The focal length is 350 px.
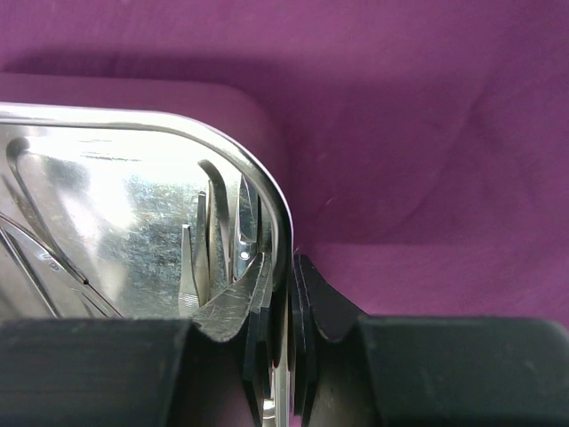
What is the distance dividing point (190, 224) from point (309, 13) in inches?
3.87

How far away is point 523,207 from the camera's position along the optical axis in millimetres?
131

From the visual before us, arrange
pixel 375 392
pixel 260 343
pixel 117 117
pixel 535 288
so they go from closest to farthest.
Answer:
pixel 375 392 < pixel 260 343 < pixel 117 117 < pixel 535 288

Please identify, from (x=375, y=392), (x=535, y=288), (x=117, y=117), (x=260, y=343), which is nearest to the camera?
(x=375, y=392)

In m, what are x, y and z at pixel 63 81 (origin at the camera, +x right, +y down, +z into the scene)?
(-0.084, -0.050, 0.132)

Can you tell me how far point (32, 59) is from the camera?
13.8 centimetres

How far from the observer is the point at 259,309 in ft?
0.28

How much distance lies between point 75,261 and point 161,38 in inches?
4.90

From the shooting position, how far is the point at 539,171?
0.12 metres

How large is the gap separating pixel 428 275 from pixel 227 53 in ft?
0.41

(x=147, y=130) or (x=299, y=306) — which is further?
(x=147, y=130)

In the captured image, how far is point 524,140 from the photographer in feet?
0.39

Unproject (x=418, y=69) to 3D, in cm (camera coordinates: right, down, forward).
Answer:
(4.5, -4.7, 11.4)

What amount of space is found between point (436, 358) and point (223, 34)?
11.9 centimetres

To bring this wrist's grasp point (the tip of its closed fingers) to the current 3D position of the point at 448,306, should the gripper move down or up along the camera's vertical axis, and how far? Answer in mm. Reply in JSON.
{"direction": "down", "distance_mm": 25}

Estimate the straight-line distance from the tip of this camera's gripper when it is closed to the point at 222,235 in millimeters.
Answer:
27

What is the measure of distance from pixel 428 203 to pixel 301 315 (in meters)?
0.08

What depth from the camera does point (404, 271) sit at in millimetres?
157

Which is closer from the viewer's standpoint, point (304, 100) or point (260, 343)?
point (260, 343)

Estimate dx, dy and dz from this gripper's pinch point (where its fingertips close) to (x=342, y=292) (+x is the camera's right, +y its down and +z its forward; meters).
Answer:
(0.032, 0.020, 0.021)

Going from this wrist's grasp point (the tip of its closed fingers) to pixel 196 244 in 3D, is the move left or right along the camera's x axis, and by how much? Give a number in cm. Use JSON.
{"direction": "left", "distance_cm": 3.7}

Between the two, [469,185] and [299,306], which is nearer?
[299,306]

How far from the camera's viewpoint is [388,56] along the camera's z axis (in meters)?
0.11

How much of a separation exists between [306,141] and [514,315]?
0.12 meters

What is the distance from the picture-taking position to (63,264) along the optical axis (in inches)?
7.26

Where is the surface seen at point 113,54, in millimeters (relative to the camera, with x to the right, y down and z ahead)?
(-63, -59, 130)

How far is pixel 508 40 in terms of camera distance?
4.14 inches
